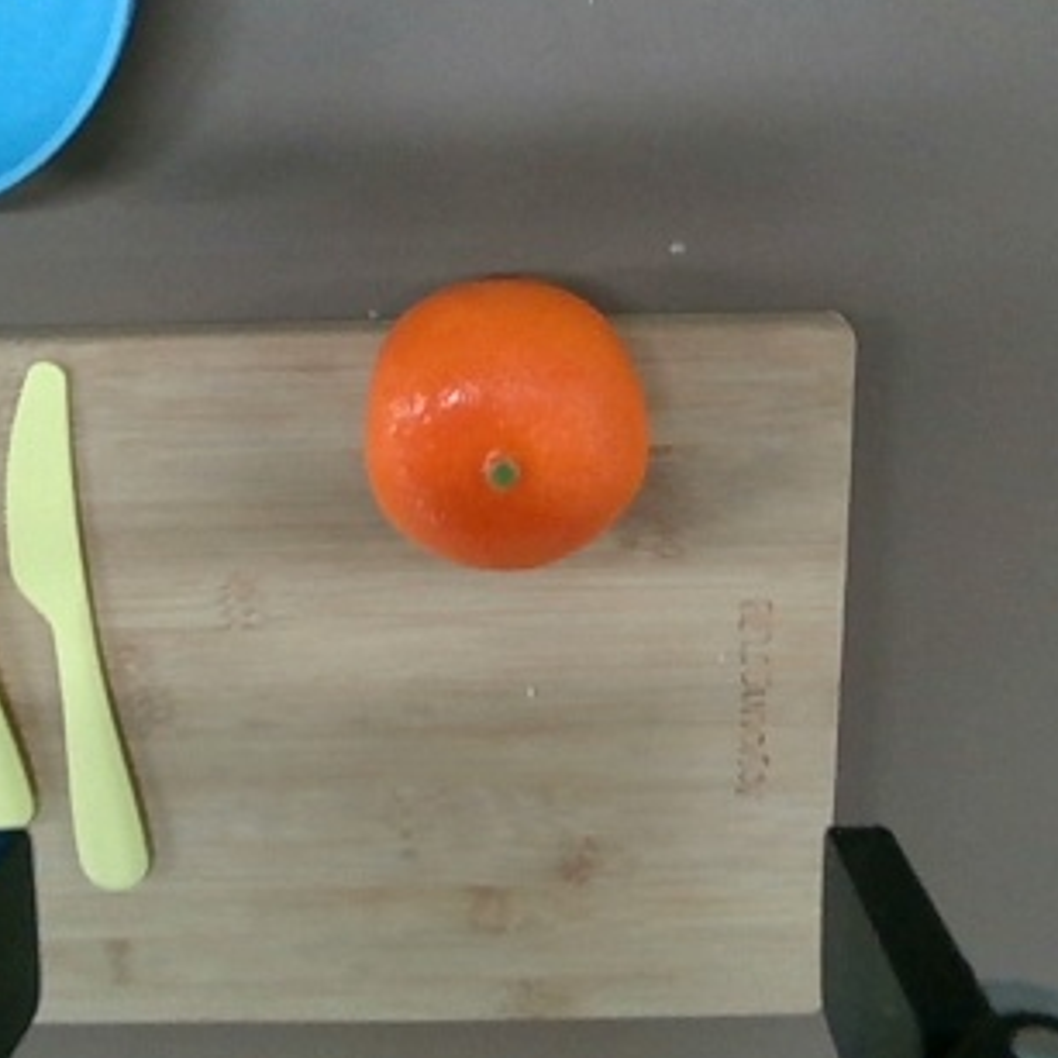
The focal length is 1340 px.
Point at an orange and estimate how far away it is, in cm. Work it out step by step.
Pixel: (511, 432)
Edges: (506, 277), (506, 566)
Apparent span = 566 - 277 = 289 px
Actual span: about 7.3 cm
Depth = focal length * actual span / apparent span = 1340 * 7.3 / 289 = 33.8 cm
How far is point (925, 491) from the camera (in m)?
0.40
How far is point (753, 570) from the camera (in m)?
0.39
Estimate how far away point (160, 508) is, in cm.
38.9
